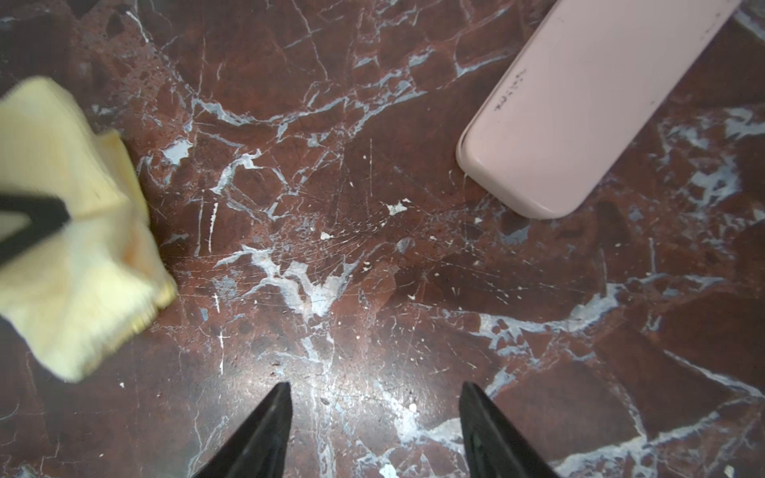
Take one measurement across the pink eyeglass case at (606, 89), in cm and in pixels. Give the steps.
True span ≈ 7.0 cm
Edge pixels: (534, 32), (647, 121)
Span in the image = √((647 − 534)² + (121 − 32)²) = 144 px
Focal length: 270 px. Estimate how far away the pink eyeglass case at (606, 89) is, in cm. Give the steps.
Depth = focal length × true span / span in the image = 270 × 7.0 / 144 = 13.1 cm
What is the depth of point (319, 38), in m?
0.181
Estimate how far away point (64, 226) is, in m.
0.153
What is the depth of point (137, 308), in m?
0.147
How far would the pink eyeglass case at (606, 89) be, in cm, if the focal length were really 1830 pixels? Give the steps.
Depth = focal length × true span / span in the image = 1830 × 7.0 / 144 = 89.0 cm
